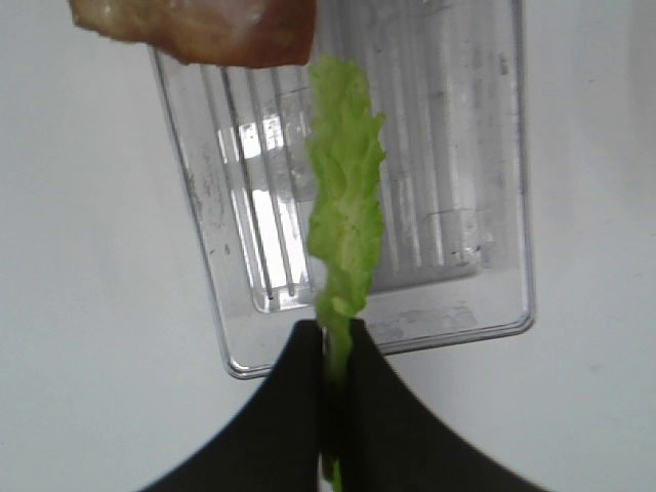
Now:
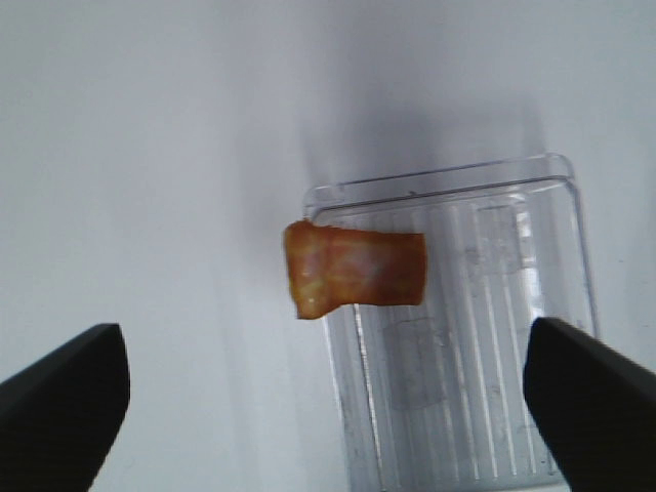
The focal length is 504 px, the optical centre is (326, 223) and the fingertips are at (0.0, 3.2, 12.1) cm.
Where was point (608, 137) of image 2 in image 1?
out of view
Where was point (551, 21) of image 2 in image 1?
out of view
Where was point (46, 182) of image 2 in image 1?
out of view
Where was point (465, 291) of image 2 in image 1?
[368, 44]
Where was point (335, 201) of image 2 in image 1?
out of view
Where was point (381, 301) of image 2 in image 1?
[257, 62]
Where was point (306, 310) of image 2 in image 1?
[94, 18]
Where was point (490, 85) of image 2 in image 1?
out of view
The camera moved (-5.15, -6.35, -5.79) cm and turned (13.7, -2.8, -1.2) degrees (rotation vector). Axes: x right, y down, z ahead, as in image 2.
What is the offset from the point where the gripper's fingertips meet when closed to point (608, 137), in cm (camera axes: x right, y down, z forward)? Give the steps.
In image 1: out of view, so can't triangulate
Depth by eye ~ 29.5 cm
Right of the camera ~ 16.3 cm
Down from the camera ~ -5.0 cm
Offset = (right, down, depth) - fingertips = (16.3, -5.0, 29.5) - (0.0, 3.2, 12.1) = (16.3, -8.2, 17.4) cm
Would closing now pinch that exact spot? no
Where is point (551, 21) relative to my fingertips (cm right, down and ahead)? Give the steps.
In image 1: out of view, so can't triangulate
Depth by eye ~ 29.4 cm
Right of the camera ~ 13.0 cm
Down from the camera ~ -11.7 cm
Offset = (right, down, depth) - fingertips = (13.0, -11.7, 29.4) - (0.0, 3.2, 12.1) = (13.0, -14.9, 17.3) cm
Would closing now pinch that exact spot? no
